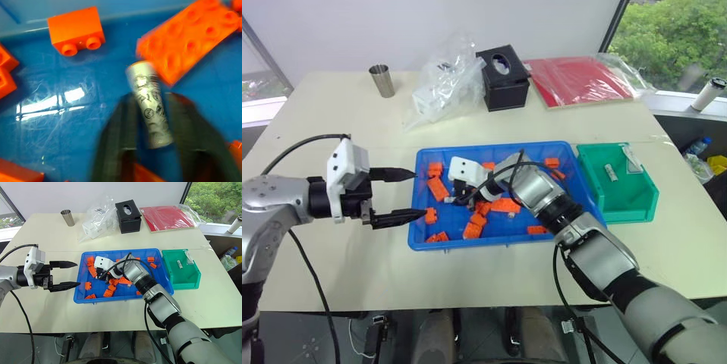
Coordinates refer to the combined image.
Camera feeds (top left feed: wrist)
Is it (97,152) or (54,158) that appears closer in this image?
(97,152)

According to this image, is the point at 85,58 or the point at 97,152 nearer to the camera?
the point at 97,152

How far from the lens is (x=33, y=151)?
0.104 meters

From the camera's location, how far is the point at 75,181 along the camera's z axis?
0.323ft

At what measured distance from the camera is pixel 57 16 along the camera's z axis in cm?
10.6

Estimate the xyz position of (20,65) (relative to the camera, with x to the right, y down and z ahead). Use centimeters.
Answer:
(-6.8, -1.7, 11.6)

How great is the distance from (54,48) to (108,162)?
0.089 metres

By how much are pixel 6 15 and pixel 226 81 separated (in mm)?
145

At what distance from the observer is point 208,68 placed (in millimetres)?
109

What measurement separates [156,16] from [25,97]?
104 millimetres

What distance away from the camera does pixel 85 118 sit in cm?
10.8

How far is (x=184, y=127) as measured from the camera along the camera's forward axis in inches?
2.84

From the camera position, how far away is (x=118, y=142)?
66 mm

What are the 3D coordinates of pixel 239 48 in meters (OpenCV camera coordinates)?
(0.081, -0.029, 0.113)

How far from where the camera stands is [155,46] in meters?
0.102

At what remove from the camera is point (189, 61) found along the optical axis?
0.100m

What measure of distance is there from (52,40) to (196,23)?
0.089 meters

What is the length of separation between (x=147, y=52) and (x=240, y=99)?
0.067 m

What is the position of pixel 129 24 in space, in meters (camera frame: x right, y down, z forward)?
(0.006, -0.047, 0.119)

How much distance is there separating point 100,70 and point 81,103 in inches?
0.98
